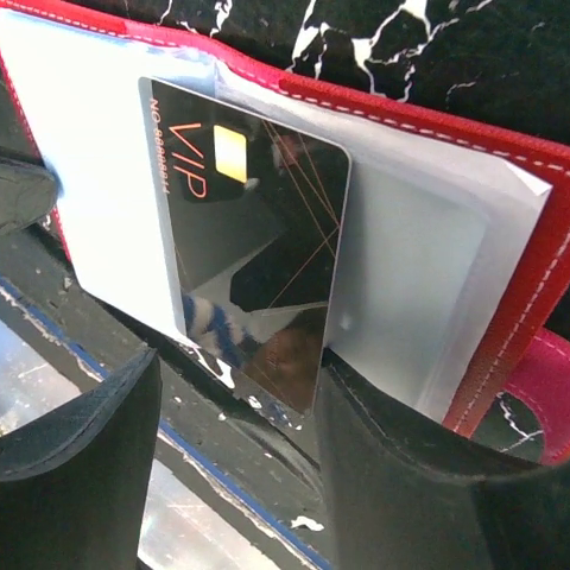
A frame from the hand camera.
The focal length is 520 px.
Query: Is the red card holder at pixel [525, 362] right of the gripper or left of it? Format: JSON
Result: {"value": "right"}
